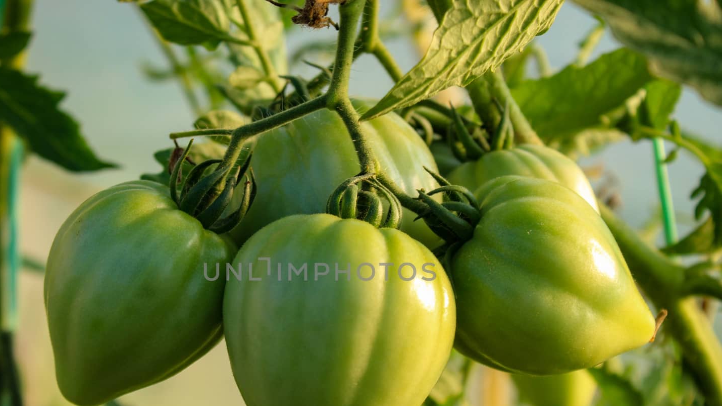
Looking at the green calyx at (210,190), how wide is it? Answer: approx. 30 mm
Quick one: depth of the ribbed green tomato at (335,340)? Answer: approx. 329 mm
